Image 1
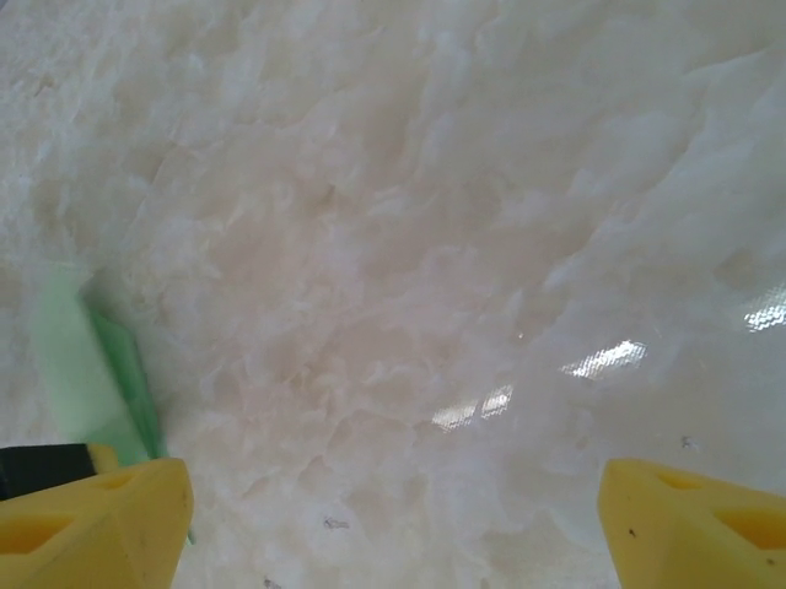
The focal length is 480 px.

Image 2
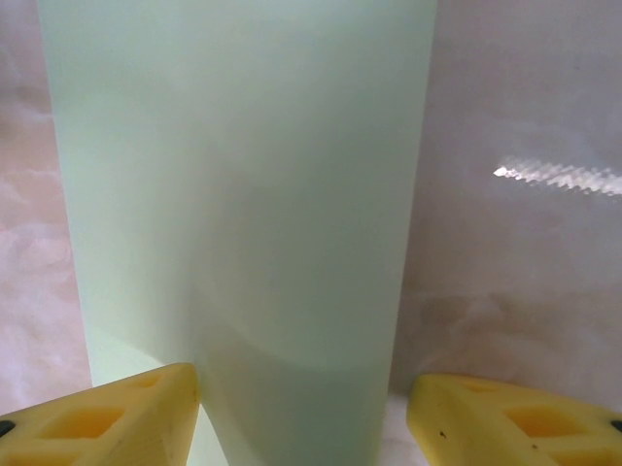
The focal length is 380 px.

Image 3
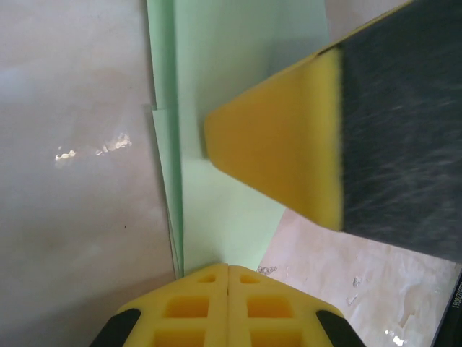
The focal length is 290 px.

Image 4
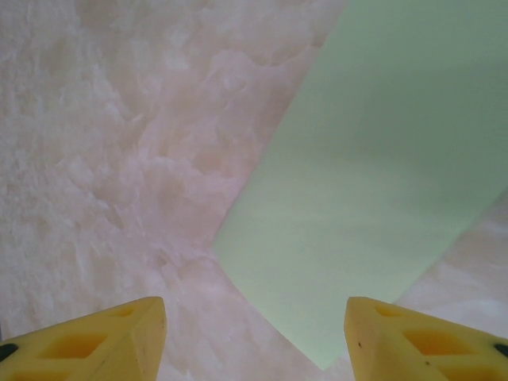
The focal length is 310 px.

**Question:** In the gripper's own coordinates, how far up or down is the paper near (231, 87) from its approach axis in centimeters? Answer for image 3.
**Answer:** Up: 5.7 cm.

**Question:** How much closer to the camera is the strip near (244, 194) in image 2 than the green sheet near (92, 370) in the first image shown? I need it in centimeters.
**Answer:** 24.6 cm.

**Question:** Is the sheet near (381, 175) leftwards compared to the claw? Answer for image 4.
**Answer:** No.

